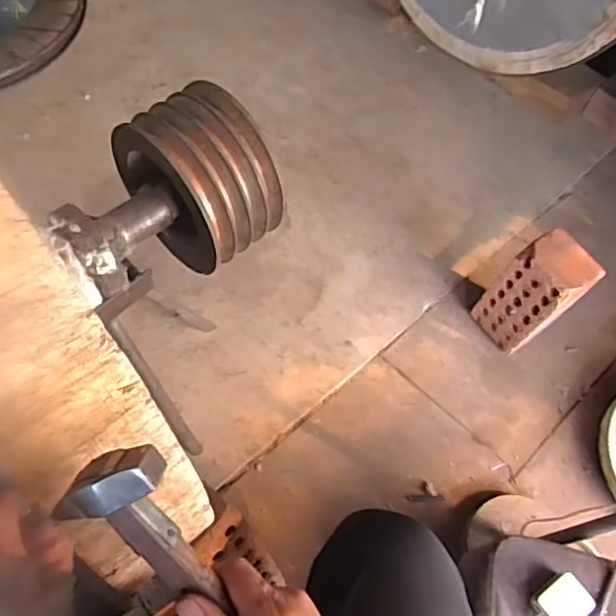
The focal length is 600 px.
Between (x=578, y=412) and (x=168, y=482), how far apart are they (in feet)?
2.68

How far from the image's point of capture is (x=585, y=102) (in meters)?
1.32

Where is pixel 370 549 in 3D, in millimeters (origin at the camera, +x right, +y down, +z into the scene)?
(60, 234, 572)

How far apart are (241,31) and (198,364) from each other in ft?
2.47

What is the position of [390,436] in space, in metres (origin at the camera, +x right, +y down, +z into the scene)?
(0.135, 0.214, 0.992)

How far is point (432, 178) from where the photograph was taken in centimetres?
122.3

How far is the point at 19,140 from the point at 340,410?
79.1 centimetres

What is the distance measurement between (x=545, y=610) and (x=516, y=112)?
95.7 cm

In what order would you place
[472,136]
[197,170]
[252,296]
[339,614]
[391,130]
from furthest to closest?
1. [391,130]
2. [472,136]
3. [252,296]
4. [197,170]
5. [339,614]

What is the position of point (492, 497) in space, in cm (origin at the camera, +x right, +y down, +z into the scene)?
(28.8, 29.8, 94.3)

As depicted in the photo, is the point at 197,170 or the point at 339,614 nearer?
the point at 339,614

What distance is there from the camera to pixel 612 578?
27.80 inches

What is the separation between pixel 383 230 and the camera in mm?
1194

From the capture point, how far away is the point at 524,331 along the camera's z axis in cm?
100.5

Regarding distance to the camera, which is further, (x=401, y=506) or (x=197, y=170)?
(x=401, y=506)

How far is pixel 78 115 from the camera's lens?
4.230 feet

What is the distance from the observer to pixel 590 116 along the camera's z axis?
4.316 feet

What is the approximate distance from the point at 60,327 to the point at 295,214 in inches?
31.99

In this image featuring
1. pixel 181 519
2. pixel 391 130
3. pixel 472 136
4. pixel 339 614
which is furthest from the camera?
pixel 391 130

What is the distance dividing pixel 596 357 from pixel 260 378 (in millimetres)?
601

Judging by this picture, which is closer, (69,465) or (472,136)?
(69,465)

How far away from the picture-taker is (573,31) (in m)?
1.08

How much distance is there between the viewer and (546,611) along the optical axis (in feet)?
2.18
